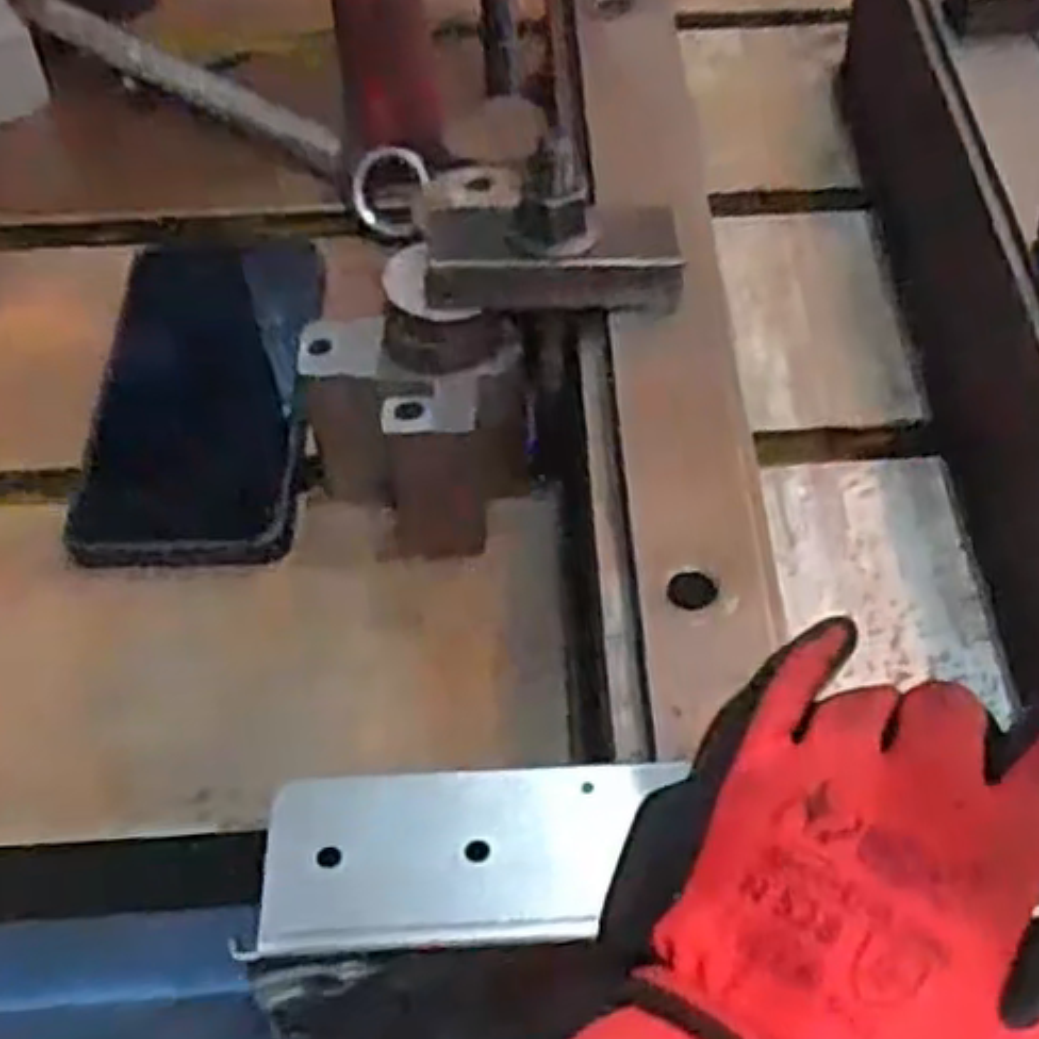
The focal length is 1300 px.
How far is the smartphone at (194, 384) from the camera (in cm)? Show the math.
Opposite edges: (218, 245), (174, 568)
Physical size across the view ≈ 12.5 cm
Size in the image = √((218 - 174)² + (568 - 245)²) = 326 px
Distance = focal length × physical size / size in the image = 1300 × 12.5 / 326 = 49.8 cm
